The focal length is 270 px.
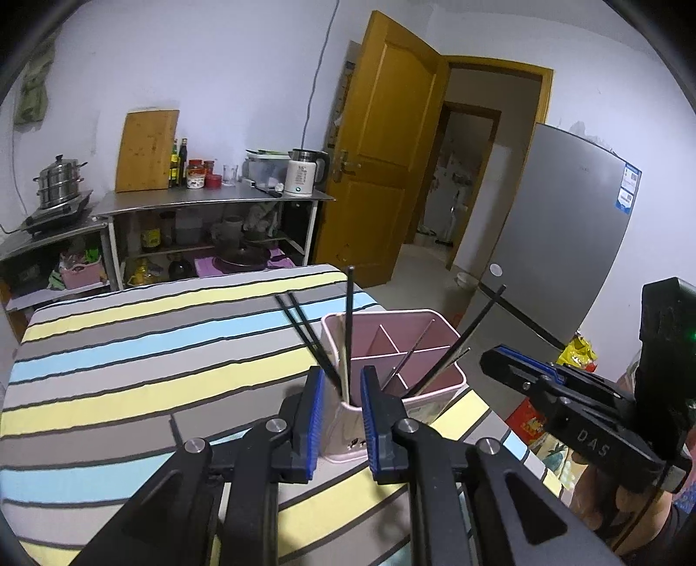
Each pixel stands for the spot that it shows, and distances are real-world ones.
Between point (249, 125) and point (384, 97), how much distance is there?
80.4cm

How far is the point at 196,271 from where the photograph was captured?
1.24 m

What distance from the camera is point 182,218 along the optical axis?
1181 mm

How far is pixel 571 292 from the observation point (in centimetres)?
73.2

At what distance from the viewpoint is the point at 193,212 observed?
1.22m

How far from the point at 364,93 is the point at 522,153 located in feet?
6.13

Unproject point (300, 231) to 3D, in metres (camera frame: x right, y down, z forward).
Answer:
(-0.261, -0.430, 1.528)

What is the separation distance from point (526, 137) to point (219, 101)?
266.8 centimetres

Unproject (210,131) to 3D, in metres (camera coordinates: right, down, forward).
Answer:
(-0.732, -0.944, 1.104)

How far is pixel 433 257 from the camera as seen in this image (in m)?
3.20

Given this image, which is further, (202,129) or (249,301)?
(202,129)

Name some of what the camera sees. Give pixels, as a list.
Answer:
- pink caddy [435,388]

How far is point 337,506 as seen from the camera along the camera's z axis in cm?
21.9

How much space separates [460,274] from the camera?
2740 millimetres

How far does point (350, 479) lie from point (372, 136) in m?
1.61

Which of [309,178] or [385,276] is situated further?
[385,276]

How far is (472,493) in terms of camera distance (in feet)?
0.18

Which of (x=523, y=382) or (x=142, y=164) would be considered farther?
(x=142, y=164)
